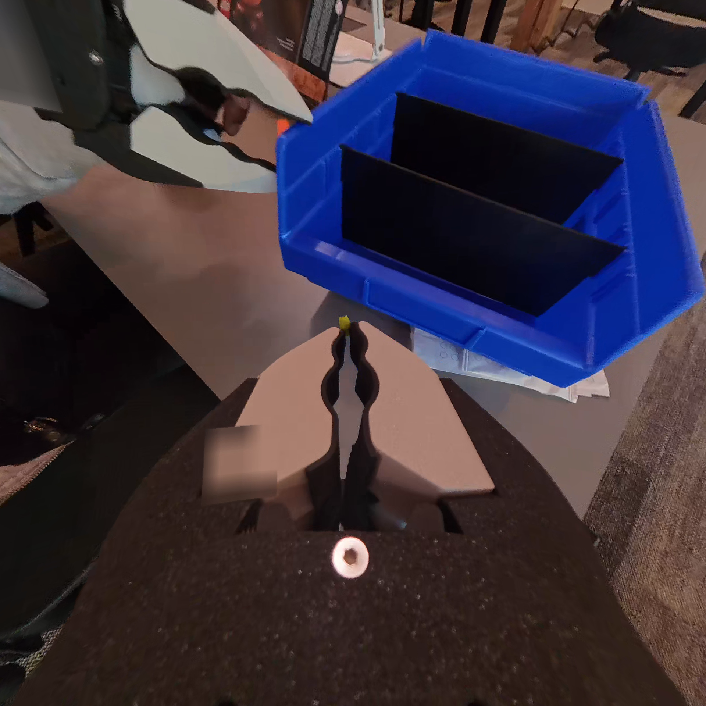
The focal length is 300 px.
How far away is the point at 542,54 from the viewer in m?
2.36

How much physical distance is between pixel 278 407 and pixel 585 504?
21.6cm

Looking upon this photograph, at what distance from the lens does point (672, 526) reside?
805mm

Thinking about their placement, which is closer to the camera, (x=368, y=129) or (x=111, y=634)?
(x=111, y=634)

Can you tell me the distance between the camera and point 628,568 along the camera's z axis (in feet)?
2.48

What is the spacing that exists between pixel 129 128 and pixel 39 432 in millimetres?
313

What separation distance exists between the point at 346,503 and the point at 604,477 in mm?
1033

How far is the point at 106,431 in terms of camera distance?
0.846ft

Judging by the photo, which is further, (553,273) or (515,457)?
(553,273)

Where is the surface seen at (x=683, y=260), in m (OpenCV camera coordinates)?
(0.160, -0.045, 0.143)

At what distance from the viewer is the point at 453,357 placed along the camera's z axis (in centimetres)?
24.0

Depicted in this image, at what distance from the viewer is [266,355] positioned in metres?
0.24

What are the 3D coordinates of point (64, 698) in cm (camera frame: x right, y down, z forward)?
(-3.5, 4.2, 3.6)

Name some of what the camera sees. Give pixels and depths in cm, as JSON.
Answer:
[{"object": "dark chair", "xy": [57, 382], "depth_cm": 33.4}, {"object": "grey table", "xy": [191, 248], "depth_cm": 29.0}, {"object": "dark printed box", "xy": [313, 42], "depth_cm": 36.9}, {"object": "blue bin", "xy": [420, 302], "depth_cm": 18.3}]

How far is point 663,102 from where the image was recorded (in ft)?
6.75

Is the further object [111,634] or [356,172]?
[356,172]

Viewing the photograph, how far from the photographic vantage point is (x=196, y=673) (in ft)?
0.12

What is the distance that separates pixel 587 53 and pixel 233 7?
352.8cm
